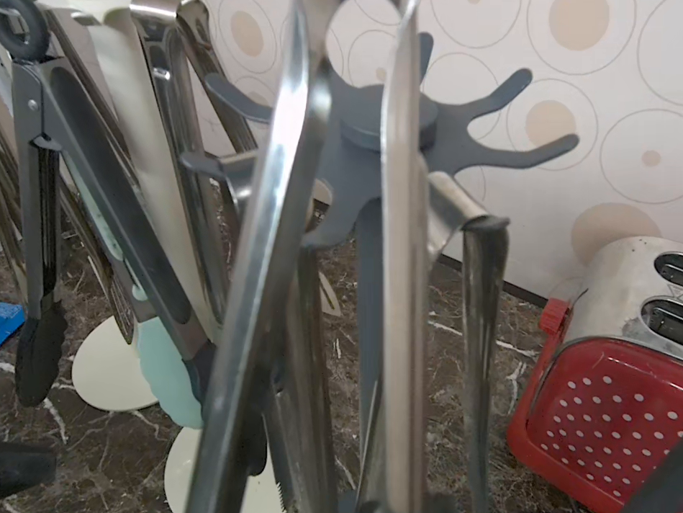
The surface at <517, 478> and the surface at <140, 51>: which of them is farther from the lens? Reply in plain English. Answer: The surface at <517, 478>, it's more distant.
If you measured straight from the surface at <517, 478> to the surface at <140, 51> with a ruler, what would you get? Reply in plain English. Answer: Just about 45.4 centimetres.
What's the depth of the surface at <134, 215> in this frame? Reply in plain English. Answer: I'd estimate 23.6 centimetres.
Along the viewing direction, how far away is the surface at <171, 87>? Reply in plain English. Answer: Close to 21.2 centimetres.
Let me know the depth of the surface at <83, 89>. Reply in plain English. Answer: The camera is 21.7 centimetres from the surface at <83, 89>.
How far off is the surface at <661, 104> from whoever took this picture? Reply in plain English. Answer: 44.1 centimetres, roughly.
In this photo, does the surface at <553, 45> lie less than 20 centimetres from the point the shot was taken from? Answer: no
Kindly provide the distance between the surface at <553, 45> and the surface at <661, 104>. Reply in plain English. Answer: Around 12.2 centimetres.
